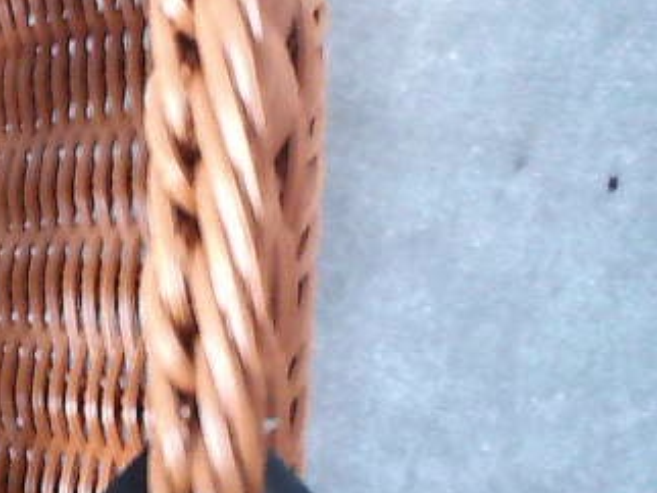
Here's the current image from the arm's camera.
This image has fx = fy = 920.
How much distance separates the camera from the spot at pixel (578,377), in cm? approx. 24.2cm
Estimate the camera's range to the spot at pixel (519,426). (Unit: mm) approx. 245mm
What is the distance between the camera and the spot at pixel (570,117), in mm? approx. 256mm
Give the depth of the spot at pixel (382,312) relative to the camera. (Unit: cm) approx. 26.5cm
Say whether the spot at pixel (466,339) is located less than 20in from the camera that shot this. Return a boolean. true
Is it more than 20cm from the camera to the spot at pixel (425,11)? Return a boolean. true
